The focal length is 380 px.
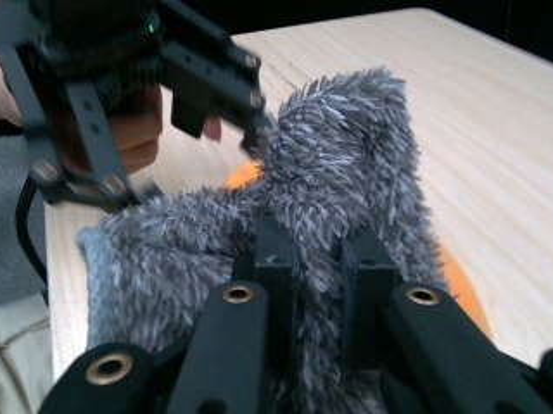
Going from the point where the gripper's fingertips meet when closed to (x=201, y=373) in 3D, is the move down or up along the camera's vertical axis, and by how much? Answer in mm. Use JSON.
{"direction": "down", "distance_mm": 16}

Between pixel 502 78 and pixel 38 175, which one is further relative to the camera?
pixel 502 78

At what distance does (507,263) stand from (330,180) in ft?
0.74

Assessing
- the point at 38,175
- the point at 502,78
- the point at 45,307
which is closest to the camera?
the point at 38,175

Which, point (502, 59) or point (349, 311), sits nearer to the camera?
point (349, 311)

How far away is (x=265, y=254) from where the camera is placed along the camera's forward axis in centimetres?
7.7

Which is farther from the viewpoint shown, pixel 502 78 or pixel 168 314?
pixel 502 78

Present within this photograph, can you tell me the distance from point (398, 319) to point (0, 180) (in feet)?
5.47

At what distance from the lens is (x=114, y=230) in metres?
0.09

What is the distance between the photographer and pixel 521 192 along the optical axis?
308 mm

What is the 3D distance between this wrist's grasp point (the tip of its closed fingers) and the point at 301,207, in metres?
0.03

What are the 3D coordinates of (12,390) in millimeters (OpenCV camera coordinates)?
(-196, 137, 274)

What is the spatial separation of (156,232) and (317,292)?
0.138ft

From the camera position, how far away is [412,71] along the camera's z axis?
464 millimetres

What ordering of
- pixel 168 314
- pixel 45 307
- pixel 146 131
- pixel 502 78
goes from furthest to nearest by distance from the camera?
pixel 502 78 > pixel 45 307 > pixel 146 131 > pixel 168 314

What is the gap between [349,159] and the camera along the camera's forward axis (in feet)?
0.29

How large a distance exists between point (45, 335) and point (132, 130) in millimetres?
219

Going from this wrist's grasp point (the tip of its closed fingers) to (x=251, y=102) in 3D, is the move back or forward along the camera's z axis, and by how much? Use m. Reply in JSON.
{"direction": "forward", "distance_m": 0.047}

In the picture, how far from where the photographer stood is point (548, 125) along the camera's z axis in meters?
0.38

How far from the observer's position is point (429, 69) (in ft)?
1.53

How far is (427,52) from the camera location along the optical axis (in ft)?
1.67

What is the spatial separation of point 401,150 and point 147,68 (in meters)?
0.12

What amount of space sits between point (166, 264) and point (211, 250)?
1.1cm

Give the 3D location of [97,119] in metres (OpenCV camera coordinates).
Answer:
(-0.066, -0.032, 0.136)

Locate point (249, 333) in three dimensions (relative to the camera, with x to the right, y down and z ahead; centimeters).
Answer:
(-0.4, 2.0, 5.9)

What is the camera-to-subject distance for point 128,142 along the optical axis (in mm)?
196

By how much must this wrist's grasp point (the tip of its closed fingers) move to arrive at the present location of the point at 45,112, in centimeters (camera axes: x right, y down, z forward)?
(-9.3, -4.2, 2.6)
